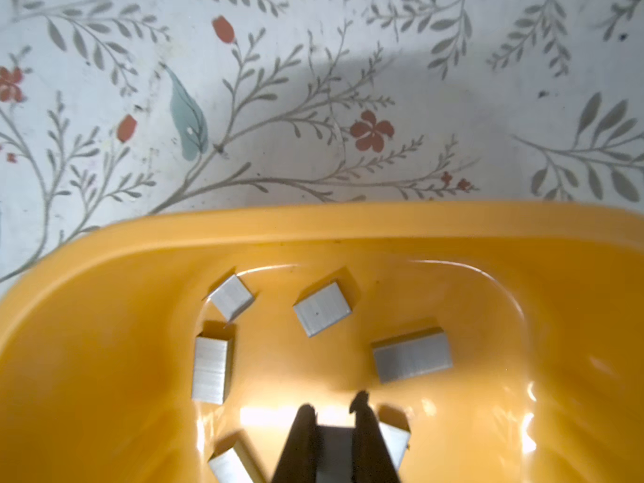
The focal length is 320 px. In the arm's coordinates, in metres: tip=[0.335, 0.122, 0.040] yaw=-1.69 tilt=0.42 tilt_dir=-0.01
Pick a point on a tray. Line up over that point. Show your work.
Tray: at (97, 270)
Where the gripper would land: (337, 380)
Gap right in the image ~ -0.047 m
Gap up in the image ~ 0.046 m
Image right, in the arm's axes = (cos(yaw), sin(yaw)) = (cos(-1.69), sin(-1.69)) = (-0.119, -0.993)
Image up, in the arm's axes = (-sin(yaw), cos(yaw)) = (0.993, -0.119)
Move = gap right * image right + gap up * image up = -0.047 * (-0.119, -0.993) + 0.046 * (0.993, -0.119) = (0.051, 0.041) m
Goal = tip + move = (0.335, 0.122) + (0.051, 0.041) = (0.386, 0.163) m
Length of the move = sqrt(0.051**2 + 0.041**2) = 0.065 m
Lined up before moving (within 0.02 m)? 0.065 >= 0.02, so no
